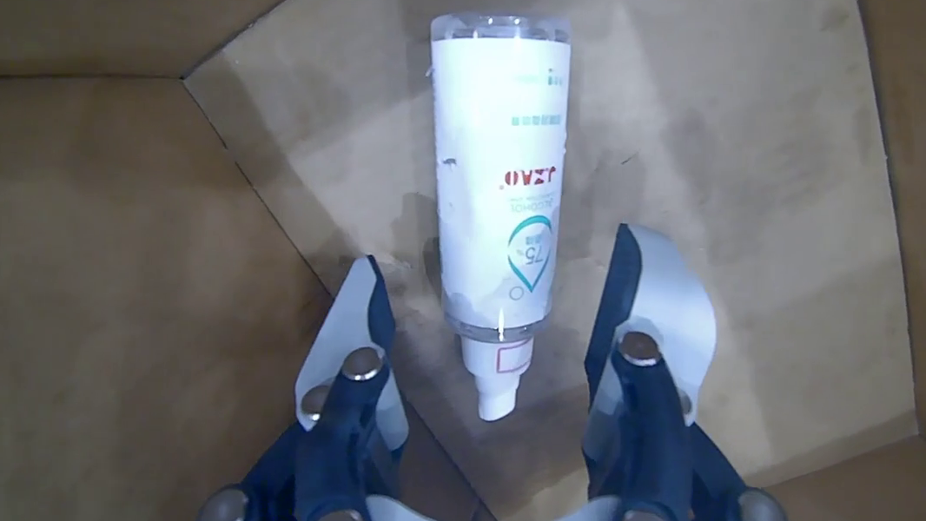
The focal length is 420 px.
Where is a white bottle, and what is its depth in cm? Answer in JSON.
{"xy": [499, 69], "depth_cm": 9.9}
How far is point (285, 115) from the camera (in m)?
0.149
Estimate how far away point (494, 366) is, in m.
0.134
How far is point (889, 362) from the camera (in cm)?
17.6
